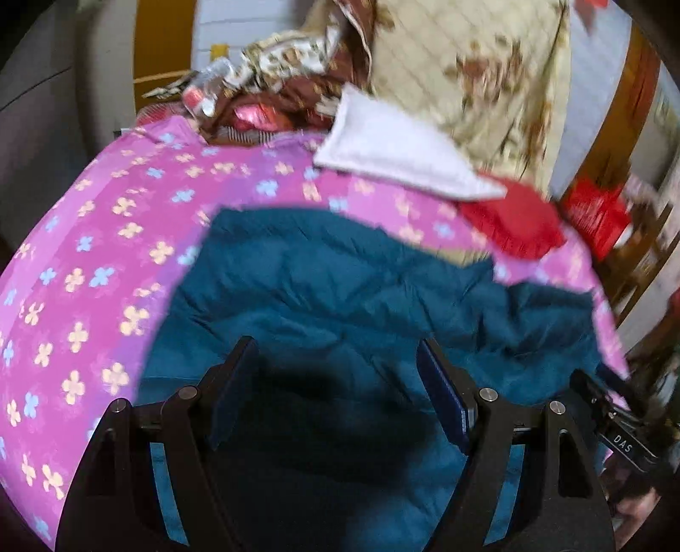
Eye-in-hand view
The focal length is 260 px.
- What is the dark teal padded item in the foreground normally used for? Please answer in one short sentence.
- It is normally used to keep a person warm.
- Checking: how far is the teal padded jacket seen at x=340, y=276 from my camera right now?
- 17.0 cm
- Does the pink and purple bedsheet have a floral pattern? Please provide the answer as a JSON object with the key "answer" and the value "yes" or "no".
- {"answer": "yes"}
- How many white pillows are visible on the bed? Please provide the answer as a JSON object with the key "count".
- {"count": 1}
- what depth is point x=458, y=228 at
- 47.4 cm
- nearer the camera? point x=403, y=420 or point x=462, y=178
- point x=403, y=420
